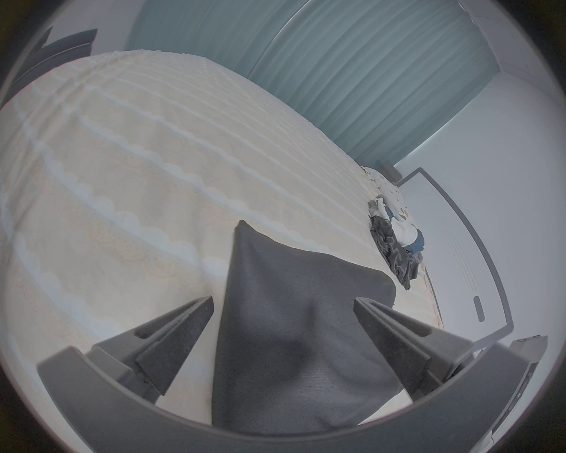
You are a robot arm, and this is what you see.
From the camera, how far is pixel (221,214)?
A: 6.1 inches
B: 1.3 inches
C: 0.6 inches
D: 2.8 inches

A

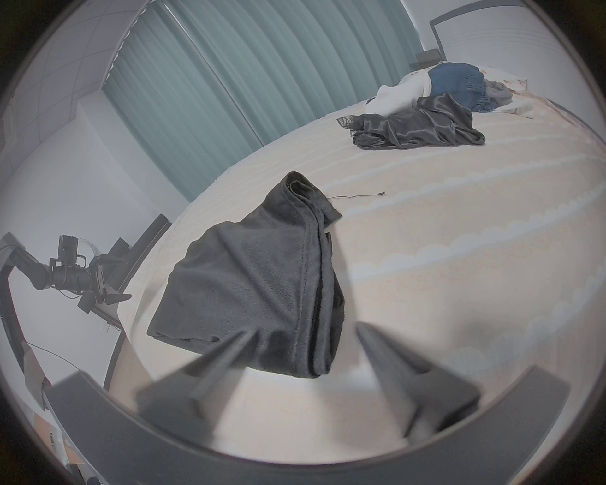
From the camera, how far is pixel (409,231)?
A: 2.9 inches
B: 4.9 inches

B

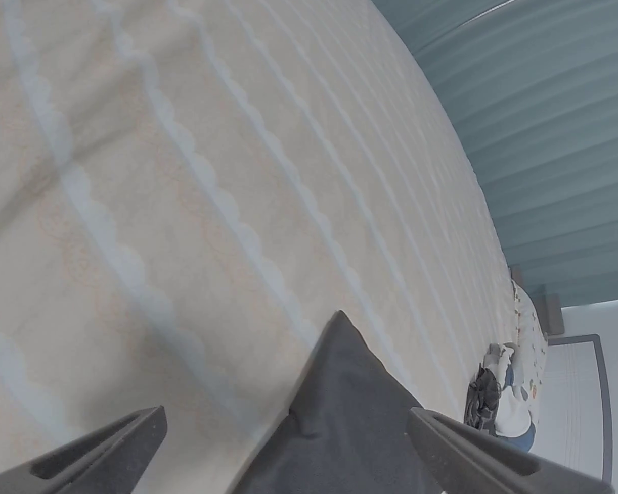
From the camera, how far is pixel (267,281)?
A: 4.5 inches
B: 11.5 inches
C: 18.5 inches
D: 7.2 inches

D

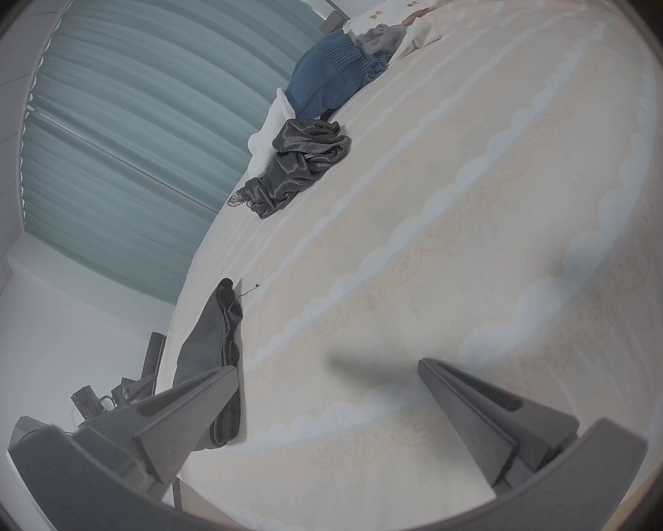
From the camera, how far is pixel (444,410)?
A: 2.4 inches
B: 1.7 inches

A

